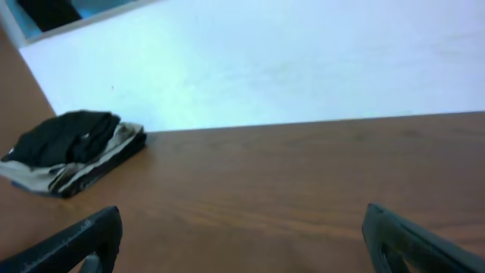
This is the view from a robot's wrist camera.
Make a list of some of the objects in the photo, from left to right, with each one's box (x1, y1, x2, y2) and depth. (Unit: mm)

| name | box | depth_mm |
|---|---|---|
| folded black cloth | [2, 111, 120, 167] | 605 |
| folded black cloth | [11, 133, 147, 199] | 528 |

